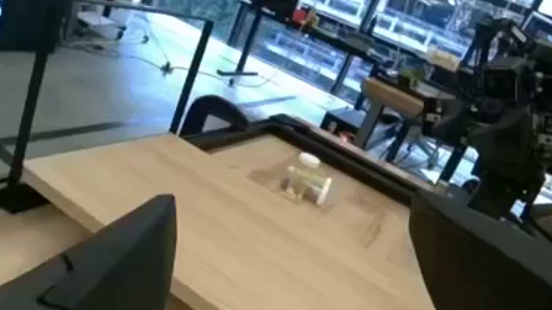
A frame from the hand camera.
Hey, which is nearer the camera, the spot at pixel <41, 207> or the spot at pixel <63, 90>?
The spot at pixel <41, 207>.
Hey, which is nearer the camera, the spot at pixel <465, 122> or the spot at pixel <57, 283>?
The spot at pixel <57, 283>.
Hey, which is nearer the camera, the spot at pixel <155, 95> or the spot at pixel <35, 83>?
The spot at pixel <35, 83>.
I want to know how far the spot at pixel <156, 214> is from the camera. Report lengths in centimeters. Round it.
9cm.
how far is the spot at pixel <41, 207> from the spot at pixel <63, 90> in real life
Report lengths in centimeters. Round it.
270cm.
Taking depth into account, what's the distance between the spot at pixel <35, 83> and the spot at pixel <57, 283> in centimeters? Round it.
31cm.
In three-dimensional space, how far apart are the spot at pixel <156, 214> and the spot at pixel <155, 95> in centimeters? Round it.
342cm.
